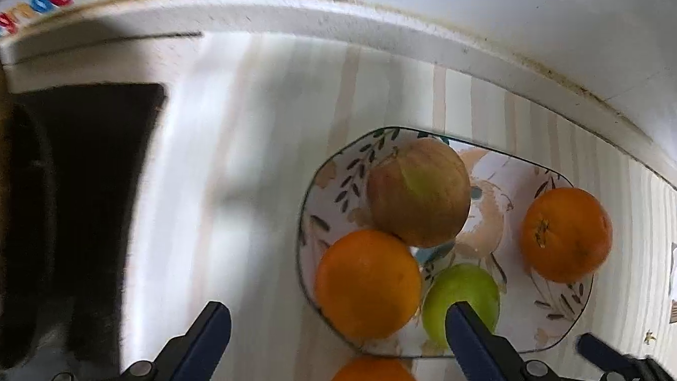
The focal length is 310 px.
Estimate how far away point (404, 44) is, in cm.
22.8
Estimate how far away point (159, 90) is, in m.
0.209
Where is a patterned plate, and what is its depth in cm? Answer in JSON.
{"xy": [556, 321], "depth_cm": 21.5}
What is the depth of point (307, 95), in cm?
22.7
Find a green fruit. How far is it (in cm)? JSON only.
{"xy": [478, 291], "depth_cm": 16.9}
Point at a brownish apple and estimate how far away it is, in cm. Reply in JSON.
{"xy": [418, 192], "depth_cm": 16.2}
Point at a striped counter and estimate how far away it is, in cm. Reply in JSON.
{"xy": [244, 180], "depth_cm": 21.4}
